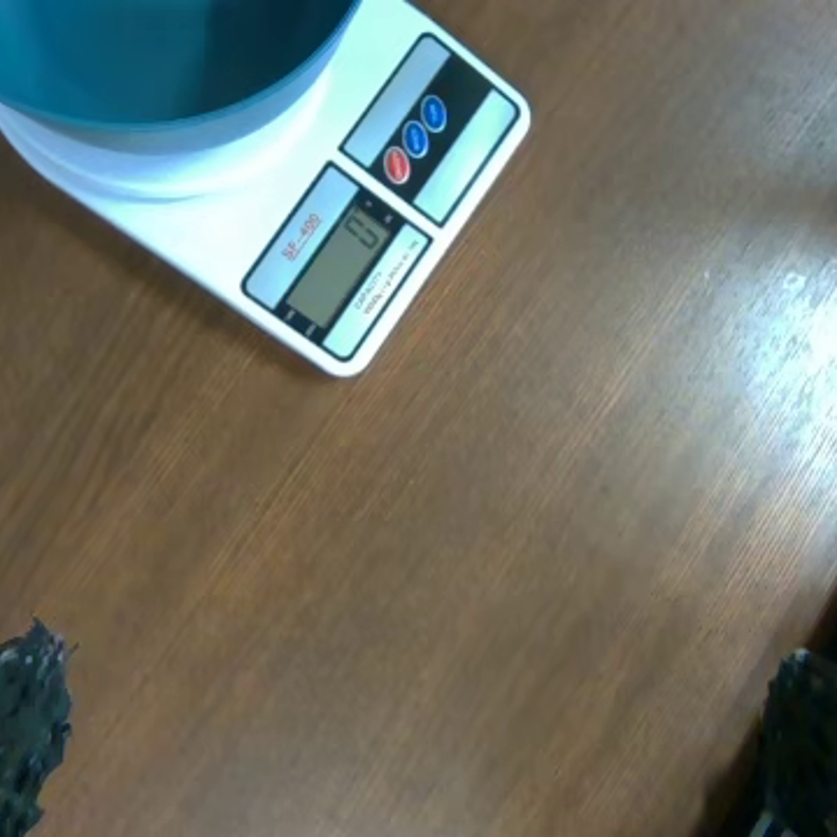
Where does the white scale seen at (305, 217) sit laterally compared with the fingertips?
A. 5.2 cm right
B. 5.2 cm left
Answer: B
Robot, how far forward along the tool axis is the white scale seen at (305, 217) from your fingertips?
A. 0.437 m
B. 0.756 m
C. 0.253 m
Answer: C
